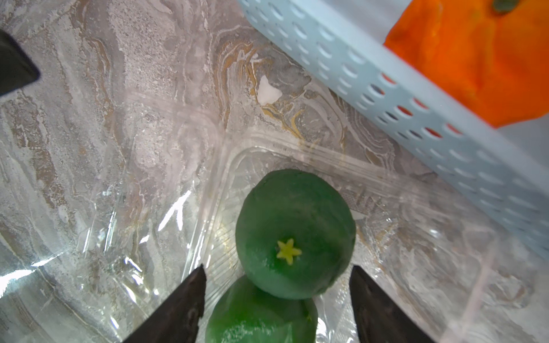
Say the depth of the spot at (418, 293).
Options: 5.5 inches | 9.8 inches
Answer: 5.5 inches
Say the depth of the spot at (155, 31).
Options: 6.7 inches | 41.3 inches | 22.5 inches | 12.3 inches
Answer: 6.7 inches
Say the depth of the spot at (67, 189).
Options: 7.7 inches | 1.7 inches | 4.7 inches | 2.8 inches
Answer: 7.7 inches
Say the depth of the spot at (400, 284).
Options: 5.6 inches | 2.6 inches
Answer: 5.6 inches
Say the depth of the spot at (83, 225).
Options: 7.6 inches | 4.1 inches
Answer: 7.6 inches
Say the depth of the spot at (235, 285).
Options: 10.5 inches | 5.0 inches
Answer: 5.0 inches
